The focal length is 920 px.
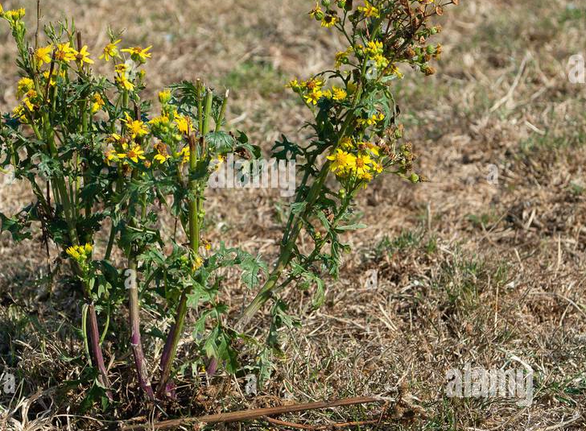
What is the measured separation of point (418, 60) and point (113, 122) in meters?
0.86

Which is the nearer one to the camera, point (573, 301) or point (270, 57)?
point (573, 301)

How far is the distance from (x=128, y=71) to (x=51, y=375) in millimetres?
1175

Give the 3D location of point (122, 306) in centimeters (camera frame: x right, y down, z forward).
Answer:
(-58, 31, 310)

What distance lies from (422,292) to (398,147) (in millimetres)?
964

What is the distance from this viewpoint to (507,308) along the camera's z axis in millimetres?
3508

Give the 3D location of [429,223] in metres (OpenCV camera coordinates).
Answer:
(0.58, 0.03, 3.96)

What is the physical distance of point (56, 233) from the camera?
259 cm

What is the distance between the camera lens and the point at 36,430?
2.91m

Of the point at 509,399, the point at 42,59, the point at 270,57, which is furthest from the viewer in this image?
the point at 270,57

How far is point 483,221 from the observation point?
4035mm

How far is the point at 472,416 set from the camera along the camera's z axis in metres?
3.00

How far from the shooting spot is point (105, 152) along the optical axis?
260 centimetres

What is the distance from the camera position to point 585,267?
3760 millimetres

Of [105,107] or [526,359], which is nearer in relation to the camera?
[105,107]

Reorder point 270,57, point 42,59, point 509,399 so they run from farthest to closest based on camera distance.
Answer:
point 270,57, point 509,399, point 42,59

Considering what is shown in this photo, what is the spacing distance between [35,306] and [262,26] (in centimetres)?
281

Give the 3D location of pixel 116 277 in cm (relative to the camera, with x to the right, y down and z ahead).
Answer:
(-52, 18, 266)

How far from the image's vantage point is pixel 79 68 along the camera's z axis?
2.44 meters

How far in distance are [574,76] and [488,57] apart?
1.77 feet

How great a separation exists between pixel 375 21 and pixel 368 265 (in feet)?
4.86

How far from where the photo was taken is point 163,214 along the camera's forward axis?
4200 mm

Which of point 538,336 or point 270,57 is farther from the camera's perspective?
point 270,57
